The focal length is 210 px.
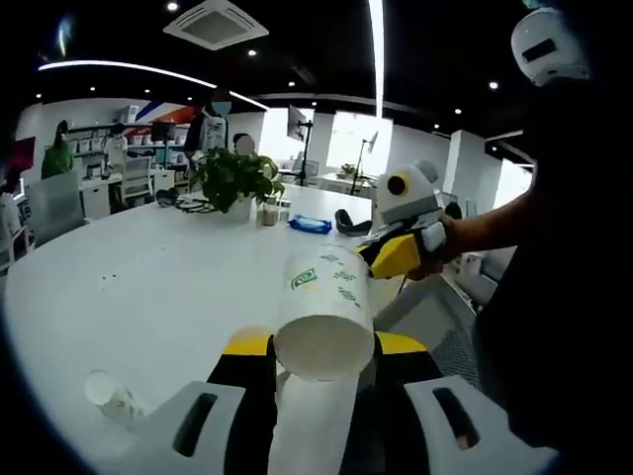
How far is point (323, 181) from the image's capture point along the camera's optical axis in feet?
11.80

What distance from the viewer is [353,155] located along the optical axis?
17.136 feet

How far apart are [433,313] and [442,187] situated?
5.44 m

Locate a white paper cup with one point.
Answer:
(331, 282)

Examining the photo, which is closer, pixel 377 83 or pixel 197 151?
pixel 197 151

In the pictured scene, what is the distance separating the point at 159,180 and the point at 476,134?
20.416 feet

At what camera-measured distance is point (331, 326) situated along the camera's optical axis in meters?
0.09

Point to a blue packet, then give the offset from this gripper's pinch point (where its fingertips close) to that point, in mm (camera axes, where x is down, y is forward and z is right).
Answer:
[311,225], offset (-97, 716, -41)

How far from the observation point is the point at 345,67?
9.716 feet

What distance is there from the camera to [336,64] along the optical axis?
2.90 m

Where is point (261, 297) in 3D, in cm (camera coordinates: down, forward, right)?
(12.8, 41.8, -12.8)

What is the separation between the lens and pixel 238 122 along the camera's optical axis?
5514mm

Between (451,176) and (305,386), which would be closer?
(305,386)

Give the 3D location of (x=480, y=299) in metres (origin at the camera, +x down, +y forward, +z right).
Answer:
(0.468, 1.180, 1.185)

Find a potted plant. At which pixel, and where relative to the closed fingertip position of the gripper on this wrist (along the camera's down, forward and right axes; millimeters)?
(232,178), offset (-258, 555, -315)

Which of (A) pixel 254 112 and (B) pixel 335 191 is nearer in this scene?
(B) pixel 335 191

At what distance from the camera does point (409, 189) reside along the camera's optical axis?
220 mm

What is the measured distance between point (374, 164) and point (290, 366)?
5.58m

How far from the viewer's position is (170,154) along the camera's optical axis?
9.948 feet

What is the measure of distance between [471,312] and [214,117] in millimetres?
1883

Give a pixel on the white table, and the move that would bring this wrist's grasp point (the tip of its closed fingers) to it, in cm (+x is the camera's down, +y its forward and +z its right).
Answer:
(149, 286), offset (6.3, 22.1, -38.8)
